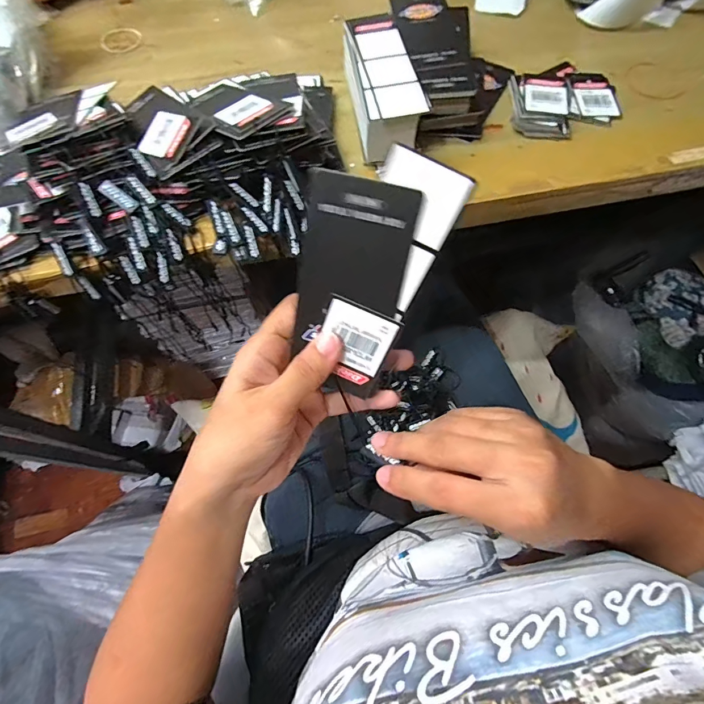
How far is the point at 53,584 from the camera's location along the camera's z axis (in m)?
0.389

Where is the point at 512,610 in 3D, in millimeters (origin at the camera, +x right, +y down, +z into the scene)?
(81, 131, 203)

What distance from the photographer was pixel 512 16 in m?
0.414

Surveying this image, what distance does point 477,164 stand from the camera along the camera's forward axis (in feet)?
1.096

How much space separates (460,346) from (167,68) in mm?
411

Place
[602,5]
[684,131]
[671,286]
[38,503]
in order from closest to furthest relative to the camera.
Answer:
[684,131], [602,5], [671,286], [38,503]

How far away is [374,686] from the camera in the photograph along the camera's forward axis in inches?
6.99

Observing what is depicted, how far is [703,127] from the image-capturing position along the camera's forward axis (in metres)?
0.349

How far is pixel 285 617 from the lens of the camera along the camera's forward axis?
0.307 meters

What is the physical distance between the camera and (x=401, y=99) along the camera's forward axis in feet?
0.964

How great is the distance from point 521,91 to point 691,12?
0.242 meters

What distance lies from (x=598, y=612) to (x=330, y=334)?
18.7 centimetres

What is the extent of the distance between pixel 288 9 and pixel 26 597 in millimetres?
622

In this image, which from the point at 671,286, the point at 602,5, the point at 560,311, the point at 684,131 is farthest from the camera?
the point at 560,311

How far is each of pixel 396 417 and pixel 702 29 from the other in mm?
496

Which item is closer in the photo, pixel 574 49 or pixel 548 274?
pixel 574 49

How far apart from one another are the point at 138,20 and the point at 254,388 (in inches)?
18.26

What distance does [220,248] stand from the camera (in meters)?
0.299

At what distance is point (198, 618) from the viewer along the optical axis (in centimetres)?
23.0

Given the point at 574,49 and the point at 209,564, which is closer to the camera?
the point at 209,564

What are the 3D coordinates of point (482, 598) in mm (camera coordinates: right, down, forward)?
(69, 131, 212)

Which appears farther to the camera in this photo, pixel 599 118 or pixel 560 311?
pixel 560 311

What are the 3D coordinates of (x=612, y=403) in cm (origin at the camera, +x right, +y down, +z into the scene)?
(50.7, 10.0, 77.8)
